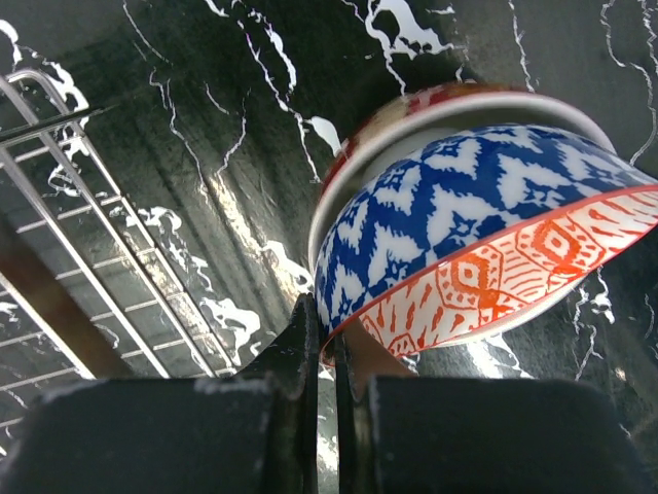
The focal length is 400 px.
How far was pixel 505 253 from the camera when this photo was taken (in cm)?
16.3

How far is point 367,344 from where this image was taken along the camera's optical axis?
0.312 ft

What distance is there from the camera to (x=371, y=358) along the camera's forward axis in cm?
8.6

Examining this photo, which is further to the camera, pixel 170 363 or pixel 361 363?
pixel 170 363

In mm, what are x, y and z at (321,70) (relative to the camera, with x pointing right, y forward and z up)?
(-5, 183, 82)

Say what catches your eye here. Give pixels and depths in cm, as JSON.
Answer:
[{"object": "red bowl", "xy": [411, 108], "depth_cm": 13.7}, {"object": "blue bowl", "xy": [462, 232], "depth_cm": 8.4}]

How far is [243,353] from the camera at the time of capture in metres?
0.273

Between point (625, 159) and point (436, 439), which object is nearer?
point (436, 439)

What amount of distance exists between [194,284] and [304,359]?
17.5 cm

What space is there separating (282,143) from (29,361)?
24.4 centimetres

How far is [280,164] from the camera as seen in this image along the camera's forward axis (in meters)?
0.206

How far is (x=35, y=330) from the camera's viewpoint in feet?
0.872

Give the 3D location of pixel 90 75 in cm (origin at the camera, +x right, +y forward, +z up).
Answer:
(-11.3, 18.5, 8.2)

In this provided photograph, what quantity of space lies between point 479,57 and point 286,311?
17.4 cm

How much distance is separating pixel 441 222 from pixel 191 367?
24.6 cm

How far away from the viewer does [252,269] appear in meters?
0.238

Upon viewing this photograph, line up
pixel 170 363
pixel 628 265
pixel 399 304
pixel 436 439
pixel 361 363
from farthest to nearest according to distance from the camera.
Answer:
pixel 170 363 > pixel 628 265 > pixel 399 304 > pixel 361 363 > pixel 436 439

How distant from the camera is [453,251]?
3.26 inches
